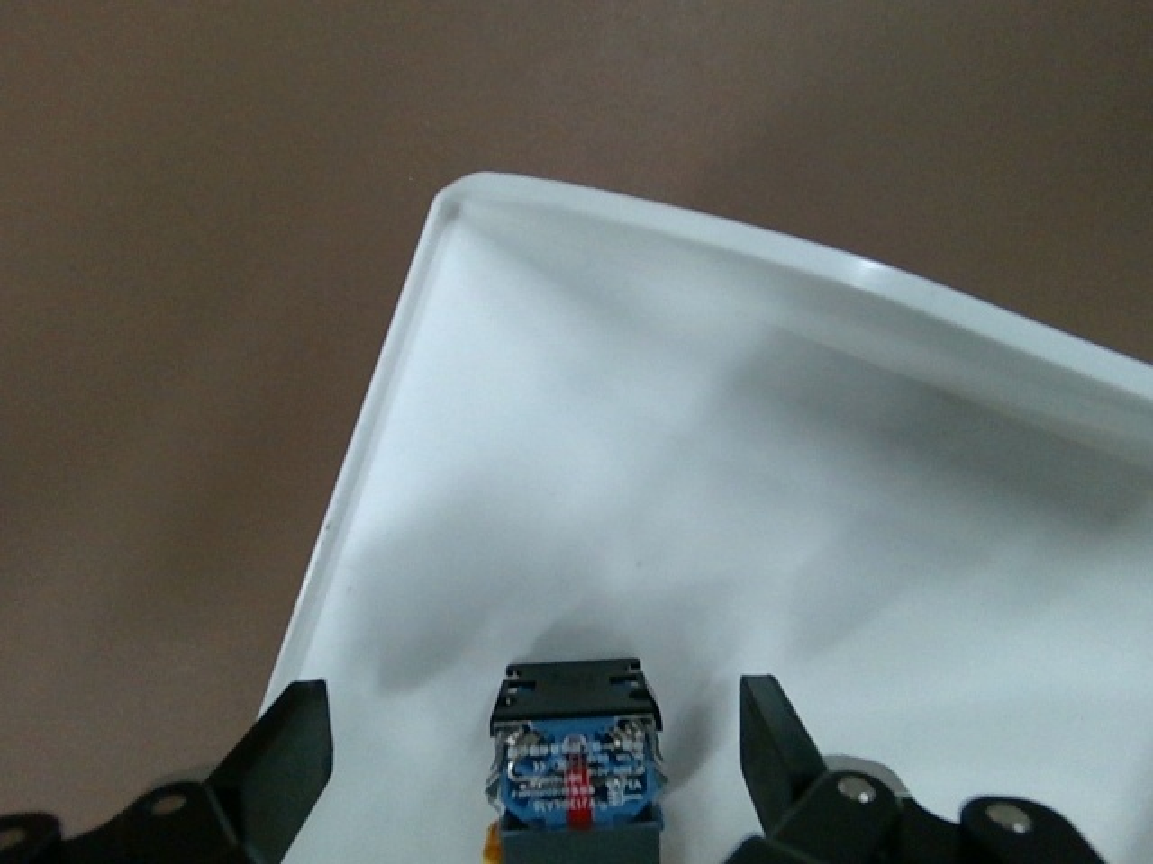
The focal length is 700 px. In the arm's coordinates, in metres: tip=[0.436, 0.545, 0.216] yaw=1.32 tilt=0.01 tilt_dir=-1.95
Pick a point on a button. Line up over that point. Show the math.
Button: at (571, 758)
Spot straight below the gripper: (534, 688)
Offset right in the image: about 0.010 m
Offset up in the image: about -0.009 m
Image right, in the arm's axes = (cos(yaw), sin(yaw)) = (cos(1.32), sin(1.32)) = (0.248, 0.969)
Image up, in the arm's axes = (-sin(yaw), cos(yaw)) = (-0.969, 0.248)
Move = offset right * image right + offset up * image up = 0.010 * (0.248, 0.969) + (-0.009) * (-0.969, 0.248) = (0.011, 0.007) m
Goal = tip + move = (0.436, 0.545) + (0.011, 0.007) = (0.447, 0.552) m
Length of the move = sqrt(0.011^2 + 0.007^2) = 0.013 m
Lined up before moving (within 0.02 m)? 0.013 < 0.02, so yes
